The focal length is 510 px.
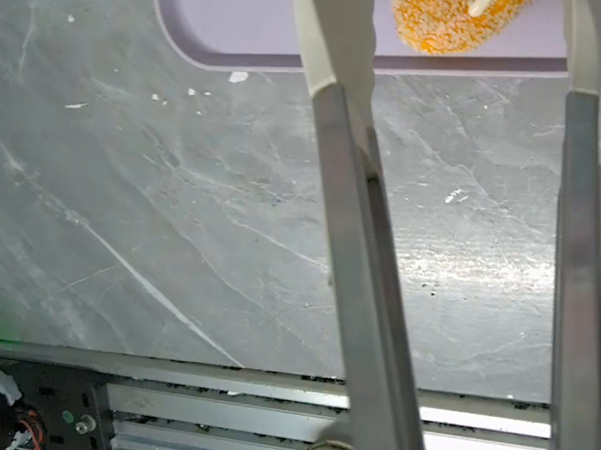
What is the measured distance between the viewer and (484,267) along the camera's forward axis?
0.290m

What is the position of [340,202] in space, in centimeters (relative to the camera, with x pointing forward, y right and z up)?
(8.7, 0.7, 0.4)

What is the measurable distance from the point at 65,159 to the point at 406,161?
25.0cm

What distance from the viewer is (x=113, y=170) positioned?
16.25 inches

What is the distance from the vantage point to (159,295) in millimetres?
426

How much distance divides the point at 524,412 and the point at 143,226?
28.7cm

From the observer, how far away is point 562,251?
7.4 cm

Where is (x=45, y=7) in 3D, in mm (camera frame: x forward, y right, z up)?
(401, -151, 132)

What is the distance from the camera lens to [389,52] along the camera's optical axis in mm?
286

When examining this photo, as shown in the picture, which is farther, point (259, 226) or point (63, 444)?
point (63, 444)

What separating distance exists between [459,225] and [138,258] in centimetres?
24.0

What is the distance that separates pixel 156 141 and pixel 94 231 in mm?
90

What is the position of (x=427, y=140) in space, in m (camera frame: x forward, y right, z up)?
(0.288, 0.073, 0.046)

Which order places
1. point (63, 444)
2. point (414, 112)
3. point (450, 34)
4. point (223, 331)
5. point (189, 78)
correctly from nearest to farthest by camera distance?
point (450, 34) < point (414, 112) < point (189, 78) < point (223, 331) < point (63, 444)

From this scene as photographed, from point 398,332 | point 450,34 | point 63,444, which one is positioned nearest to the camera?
point 398,332

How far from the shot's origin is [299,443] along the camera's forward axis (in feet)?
1.325

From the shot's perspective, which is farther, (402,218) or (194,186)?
(194,186)

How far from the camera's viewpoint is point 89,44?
0.392 meters

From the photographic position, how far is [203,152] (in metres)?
0.371

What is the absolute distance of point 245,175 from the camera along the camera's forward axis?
1.178ft

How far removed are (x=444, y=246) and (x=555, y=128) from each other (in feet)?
0.308

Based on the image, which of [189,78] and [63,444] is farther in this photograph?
[63,444]

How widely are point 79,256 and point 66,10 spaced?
0.529 feet
